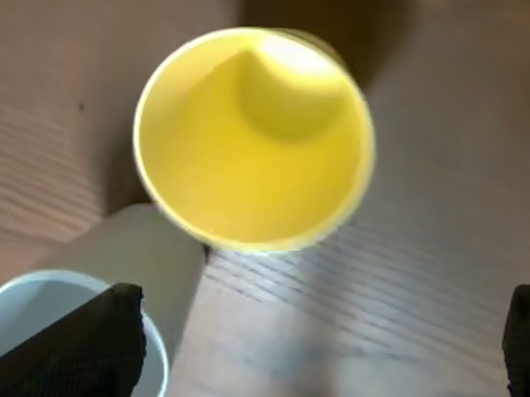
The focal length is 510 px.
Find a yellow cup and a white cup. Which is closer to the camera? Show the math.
Yellow cup: pixel (256, 139), depth ≈ 23.9 cm
White cup: pixel (134, 249), depth ≈ 21.6 cm
Comparison: 21.6 < 23.9
Answer: white cup
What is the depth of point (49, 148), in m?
0.262
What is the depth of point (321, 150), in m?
0.230
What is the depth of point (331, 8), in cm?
22.8
